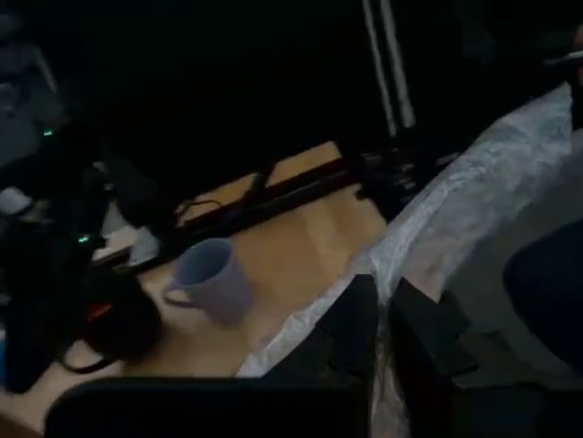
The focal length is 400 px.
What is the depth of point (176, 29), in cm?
69.0
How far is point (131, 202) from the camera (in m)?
0.631
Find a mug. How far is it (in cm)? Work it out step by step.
Location: (232, 300)
Edge pixels: (179, 262), (253, 302)
Span in pixels = sqrt((253 - 179)^2 + (302 - 262)^2) = 84 px
Real span ≈ 11.8 cm
Distance from the camera = focal length * real span / span in pixels = 400 * 11.8 / 84 = 56.2 cm
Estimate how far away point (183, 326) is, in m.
0.596
